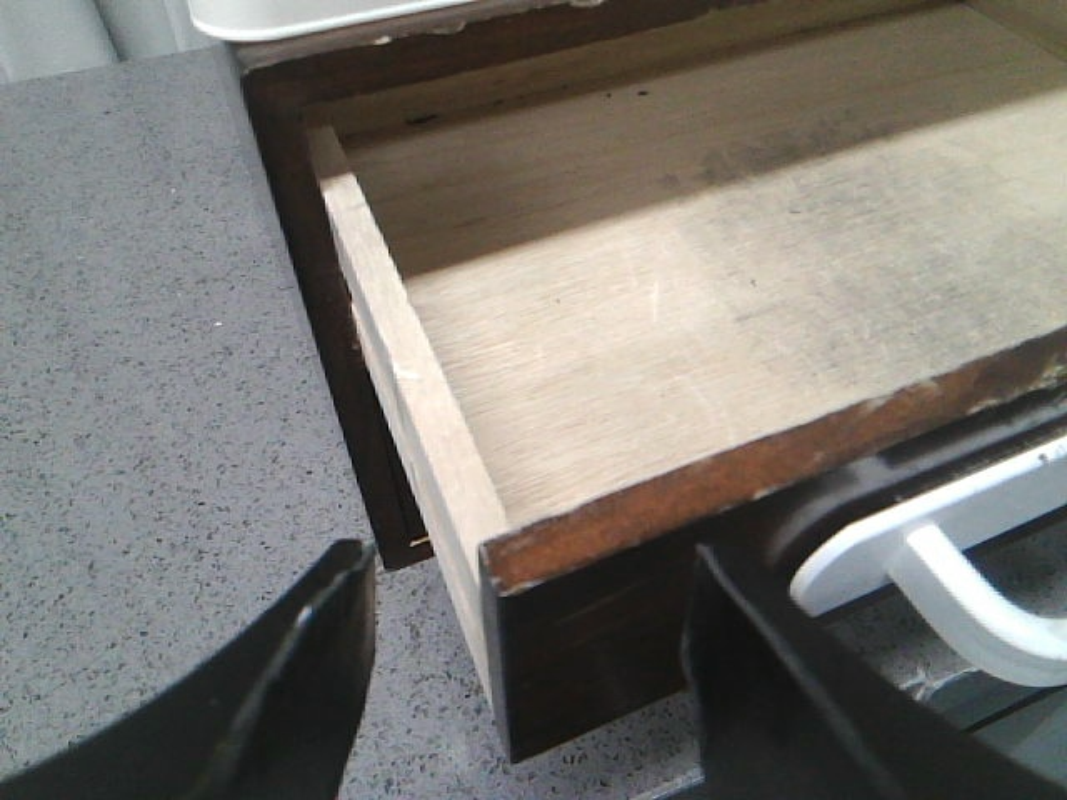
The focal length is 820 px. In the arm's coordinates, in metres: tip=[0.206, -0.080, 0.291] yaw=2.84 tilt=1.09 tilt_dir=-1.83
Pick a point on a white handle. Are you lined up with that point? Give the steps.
White handle: at (1012, 642)
Spot straight below the gripper: (531, 600)
Error right in the picture ≈ 0.072 m
Error up in the picture ≈ -0.001 m
Picture right, in the arm's axes = (cos(yaw), sin(yaw)) = (cos(2.84), sin(2.84)) = (-0.955, 0.297)
Picture up, in the arm's axes = (-sin(yaw), cos(yaw)) = (-0.297, -0.955)
Move = error right × picture right + error up × picture up = 0.072 × (-0.955, 0.297) + (-0.001) × (-0.297, -0.955) = (-0.068, 0.022) m
Goal = tip + move = (0.206, -0.080) + (-0.068, 0.022) = (0.138, -0.058) m
Length of the move = √((-0.068)² + 0.022²) = 0.071 m
Lined up (within 0.02 m)? 0.071 ≥ 0.02, so no
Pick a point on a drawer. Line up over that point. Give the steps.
Drawer: at (672, 270)
Spot straight below the gripper: (531, 600)
Error right in the picture ≈ 0.042 m
Error up in the picture ≈ 0.144 m
Picture right, in the arm's axes = (cos(yaw), sin(yaw)) = (cos(2.84), sin(2.84)) = (-0.955, 0.297)
Picture up, in the arm's axes = (-sin(yaw), cos(yaw)) = (-0.297, -0.955)
Move = error right × picture right + error up × picture up = 0.042 × (-0.955, 0.297) + 0.144 × (-0.297, -0.955) = (-0.083, -0.125) m
Goal = tip + move = (0.206, -0.080) + (-0.083, -0.125) = (0.123, -0.205) m
Length of the move = √((-0.083)² + (-0.125)²) = 0.150 m
Lined up already (within 0.02 m)? 0.150 ≥ 0.02, so no
